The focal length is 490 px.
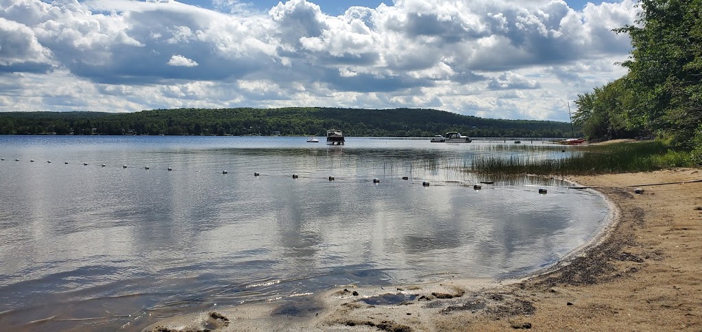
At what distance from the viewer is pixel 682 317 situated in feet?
23.0

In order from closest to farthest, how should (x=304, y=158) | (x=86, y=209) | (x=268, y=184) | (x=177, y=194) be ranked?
(x=86, y=209)
(x=177, y=194)
(x=268, y=184)
(x=304, y=158)

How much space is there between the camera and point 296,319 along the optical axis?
8.30 m

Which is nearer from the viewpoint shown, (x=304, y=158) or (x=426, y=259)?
(x=426, y=259)

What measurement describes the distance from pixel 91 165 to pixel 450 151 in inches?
2051

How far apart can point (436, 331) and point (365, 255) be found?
19.2 feet

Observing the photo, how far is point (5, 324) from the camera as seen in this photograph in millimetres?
8516

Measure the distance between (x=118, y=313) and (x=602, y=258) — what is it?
34.6 ft

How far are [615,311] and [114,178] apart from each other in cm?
3512

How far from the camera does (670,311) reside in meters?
7.32

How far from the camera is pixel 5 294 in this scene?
10.1 metres

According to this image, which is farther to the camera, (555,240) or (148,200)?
(148,200)

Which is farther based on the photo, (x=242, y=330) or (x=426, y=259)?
(x=426, y=259)

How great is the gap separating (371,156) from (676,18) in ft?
134

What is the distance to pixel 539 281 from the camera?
32.8 feet

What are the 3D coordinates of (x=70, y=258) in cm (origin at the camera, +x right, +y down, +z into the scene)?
(-747, 245, 1298)

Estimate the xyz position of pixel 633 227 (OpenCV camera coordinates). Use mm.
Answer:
(8757, 1900, 15109)

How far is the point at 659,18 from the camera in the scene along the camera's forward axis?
3278 cm

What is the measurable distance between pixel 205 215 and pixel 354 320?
1344cm

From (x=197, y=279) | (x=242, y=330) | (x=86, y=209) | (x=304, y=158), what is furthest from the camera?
(x=304, y=158)

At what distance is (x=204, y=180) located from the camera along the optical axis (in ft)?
114

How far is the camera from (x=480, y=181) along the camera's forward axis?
32.7 meters

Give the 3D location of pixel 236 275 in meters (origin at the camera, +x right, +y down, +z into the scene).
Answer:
(-2.64, 2.53, 11.28)
